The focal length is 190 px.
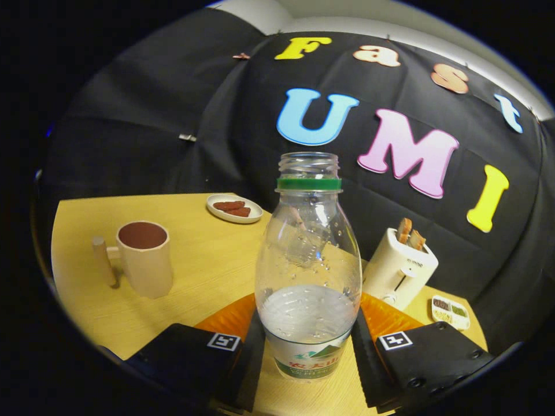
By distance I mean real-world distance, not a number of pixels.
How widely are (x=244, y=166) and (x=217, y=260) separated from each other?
1.998ft

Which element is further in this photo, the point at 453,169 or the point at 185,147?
the point at 185,147

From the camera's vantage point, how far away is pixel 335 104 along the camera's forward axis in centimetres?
62.4

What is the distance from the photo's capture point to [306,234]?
0.085 meters

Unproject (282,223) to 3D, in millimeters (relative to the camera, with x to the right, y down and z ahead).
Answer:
(2, 9, 91)

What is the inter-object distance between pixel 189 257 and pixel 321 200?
1.184ft

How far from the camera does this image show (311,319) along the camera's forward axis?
81 mm

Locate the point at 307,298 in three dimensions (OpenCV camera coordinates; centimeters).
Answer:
(1.3, 5.1, 8.2)

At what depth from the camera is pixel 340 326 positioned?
0.080 m

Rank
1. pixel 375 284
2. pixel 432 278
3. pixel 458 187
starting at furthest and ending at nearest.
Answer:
1. pixel 432 278
2. pixel 458 187
3. pixel 375 284

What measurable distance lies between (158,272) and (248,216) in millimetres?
477

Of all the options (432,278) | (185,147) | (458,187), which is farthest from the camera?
(185,147)

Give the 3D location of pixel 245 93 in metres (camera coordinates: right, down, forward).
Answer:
(-0.204, -0.706, 0.837)

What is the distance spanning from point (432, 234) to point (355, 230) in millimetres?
297

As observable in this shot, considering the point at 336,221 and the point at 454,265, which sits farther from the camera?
the point at 454,265

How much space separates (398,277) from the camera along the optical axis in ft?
0.913

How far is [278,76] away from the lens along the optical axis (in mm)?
739

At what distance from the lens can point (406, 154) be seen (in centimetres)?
52.0

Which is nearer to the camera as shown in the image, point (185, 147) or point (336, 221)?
point (336, 221)

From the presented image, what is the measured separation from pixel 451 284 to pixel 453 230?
272mm

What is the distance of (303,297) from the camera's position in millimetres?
82

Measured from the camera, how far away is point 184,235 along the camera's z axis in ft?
1.442

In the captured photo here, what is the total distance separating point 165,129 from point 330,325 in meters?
1.168
